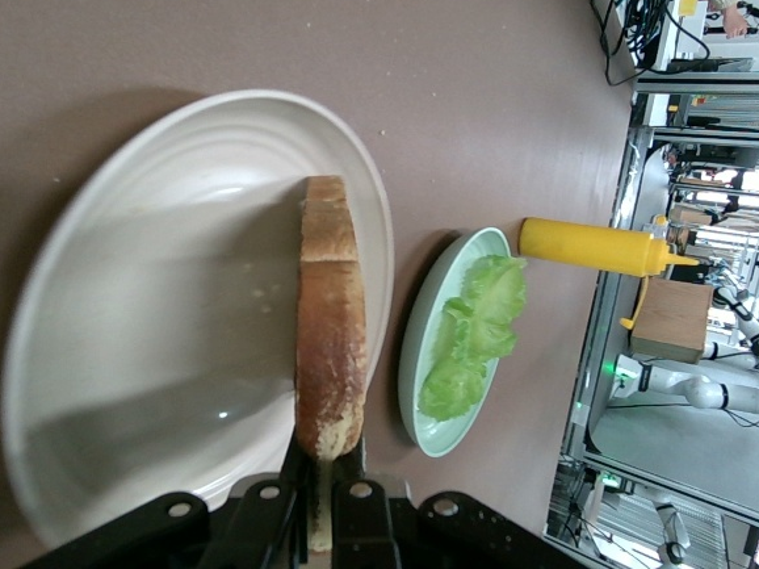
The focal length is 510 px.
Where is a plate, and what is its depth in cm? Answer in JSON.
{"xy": [149, 364], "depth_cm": 19.6}
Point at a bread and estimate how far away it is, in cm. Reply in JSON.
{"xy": [330, 312], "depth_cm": 13.0}
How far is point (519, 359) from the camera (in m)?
0.753
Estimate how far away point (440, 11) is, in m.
0.350
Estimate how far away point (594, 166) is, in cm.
96.8
